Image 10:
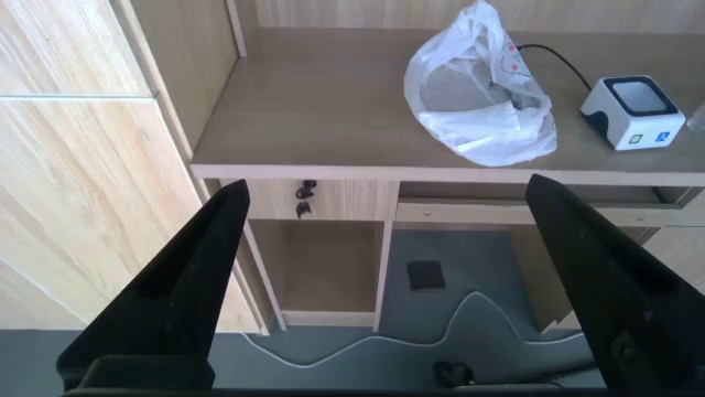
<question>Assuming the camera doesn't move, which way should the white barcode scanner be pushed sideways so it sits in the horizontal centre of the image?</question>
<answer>Left.</answer>
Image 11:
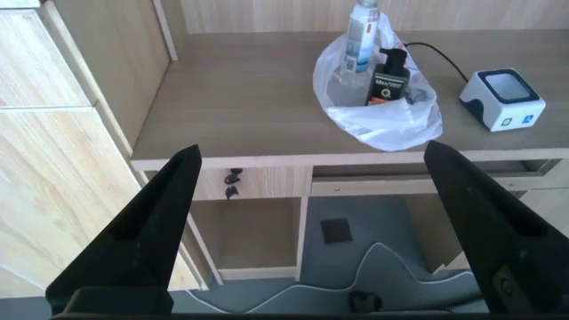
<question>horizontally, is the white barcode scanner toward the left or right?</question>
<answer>Right.</answer>
